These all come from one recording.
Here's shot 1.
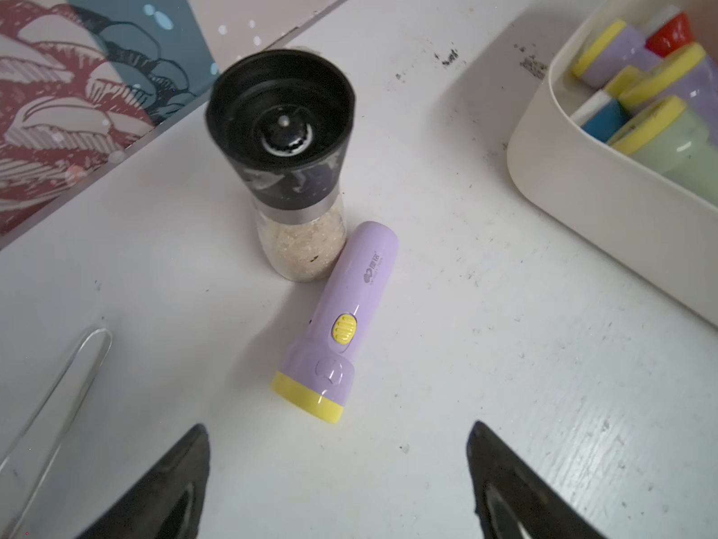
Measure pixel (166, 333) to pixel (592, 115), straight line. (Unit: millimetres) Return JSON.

{"answer_mm": 353}

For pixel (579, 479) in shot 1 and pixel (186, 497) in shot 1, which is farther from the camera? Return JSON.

{"answer": "pixel (579, 479) in shot 1"}

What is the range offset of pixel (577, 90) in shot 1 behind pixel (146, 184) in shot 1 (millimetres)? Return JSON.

{"answer_mm": 69}

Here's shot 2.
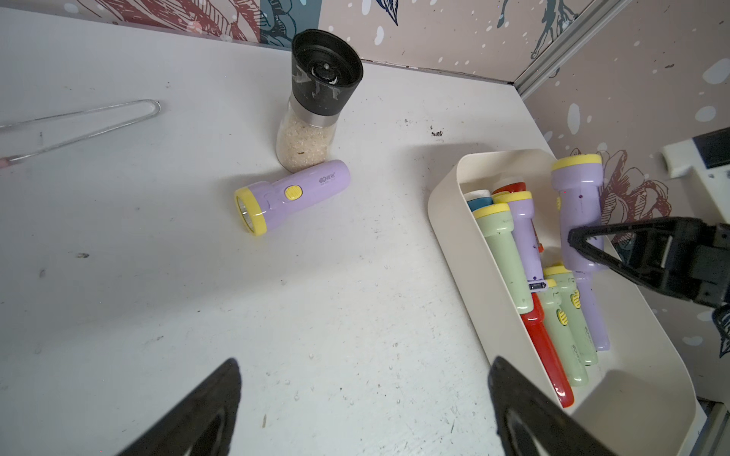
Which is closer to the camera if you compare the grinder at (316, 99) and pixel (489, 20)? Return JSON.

{"answer": "grinder at (316, 99)"}

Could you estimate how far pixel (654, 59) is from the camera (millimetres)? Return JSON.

{"answer_mm": 485}

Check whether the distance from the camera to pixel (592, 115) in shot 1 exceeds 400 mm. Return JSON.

{"answer": false}

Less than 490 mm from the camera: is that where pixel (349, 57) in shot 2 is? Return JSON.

{"answer": true}

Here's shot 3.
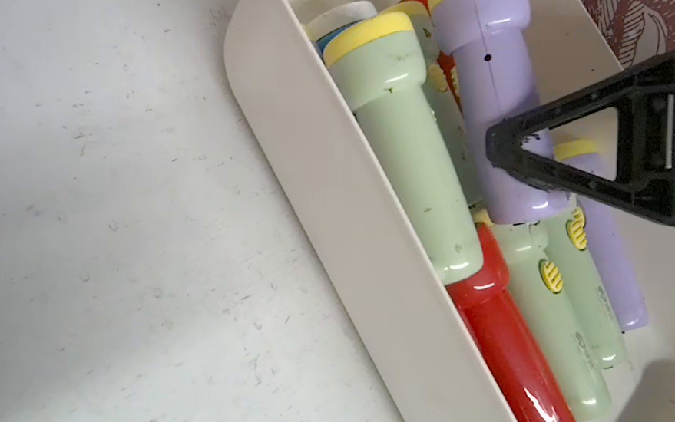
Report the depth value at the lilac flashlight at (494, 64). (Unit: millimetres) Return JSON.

{"answer_mm": 267}

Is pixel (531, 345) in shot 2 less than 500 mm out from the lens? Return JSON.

{"answer": true}

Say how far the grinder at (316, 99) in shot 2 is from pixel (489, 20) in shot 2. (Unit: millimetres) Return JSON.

{"answer_mm": 491}

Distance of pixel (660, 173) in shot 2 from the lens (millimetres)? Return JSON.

{"answer_mm": 497}

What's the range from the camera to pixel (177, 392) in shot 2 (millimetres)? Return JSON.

{"answer_mm": 196}

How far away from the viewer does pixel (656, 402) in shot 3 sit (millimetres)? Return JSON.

{"answer_mm": 388}

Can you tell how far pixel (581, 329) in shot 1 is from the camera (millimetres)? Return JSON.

{"answer_mm": 236}

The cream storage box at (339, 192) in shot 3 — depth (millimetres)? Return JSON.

{"answer_mm": 234}

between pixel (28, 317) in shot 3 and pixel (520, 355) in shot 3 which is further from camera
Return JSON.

{"answer": "pixel (520, 355) in shot 3"}

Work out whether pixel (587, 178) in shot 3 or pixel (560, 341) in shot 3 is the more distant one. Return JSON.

{"answer": "pixel (560, 341) in shot 3"}

